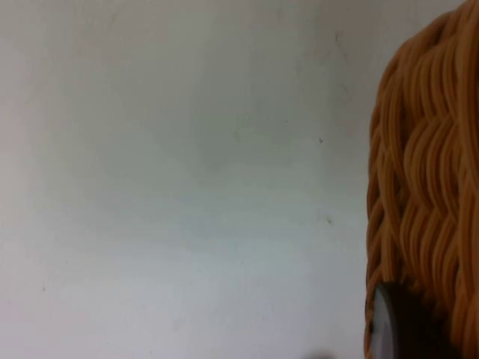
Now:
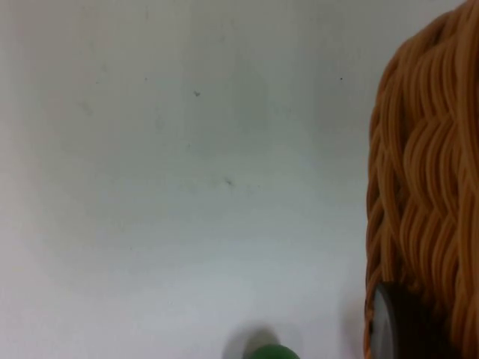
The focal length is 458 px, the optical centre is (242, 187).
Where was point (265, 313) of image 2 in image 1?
[333, 343]
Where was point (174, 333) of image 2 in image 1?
[259, 346]
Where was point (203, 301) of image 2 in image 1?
[288, 323]
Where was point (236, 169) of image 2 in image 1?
[337, 211]
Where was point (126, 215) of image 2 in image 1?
[246, 233]
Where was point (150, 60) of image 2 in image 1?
[291, 106]
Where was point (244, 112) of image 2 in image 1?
[353, 163]
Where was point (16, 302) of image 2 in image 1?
[146, 292]
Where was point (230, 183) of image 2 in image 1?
[329, 222]
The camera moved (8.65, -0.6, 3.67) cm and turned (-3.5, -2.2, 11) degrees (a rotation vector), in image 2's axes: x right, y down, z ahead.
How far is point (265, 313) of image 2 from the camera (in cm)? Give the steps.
Same point in image 1: (333, 343)
Lens distortion: small
Without the rotation = (333, 343) rotated by (3.5, 2.2, -11) degrees = (375, 292)
Disparity in x = 375 − 265 = 110 px
Pixels from centre = 375 − 242 = 133 px
Depth = (focal length × move right − pixels from centre × move ahead) / disparity = (458 × 8.65 − 133 × 3.67) / 110 = (3961.7 − 488.11) / 110 = 3473.59 / 110 = 31.6 cm
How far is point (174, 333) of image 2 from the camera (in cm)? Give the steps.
Same point in image 1: (259, 346)
Lens distortion: small
Without the rotation = (259, 346) rotated by (3.5, 2.2, -11) degrees = (303, 308)
Disparity in x = 303 − 174 = 129 px
Pixels from centre = 303 − 242 = 61 px
Depth = (focal length × move right − pixels from centre × move ahead) / disparity = (458 × 8.65 − 61 × 3.67) / 129 = (3961.7 − 223.87) / 129 = 3737.83 / 129 = 29.0 cm
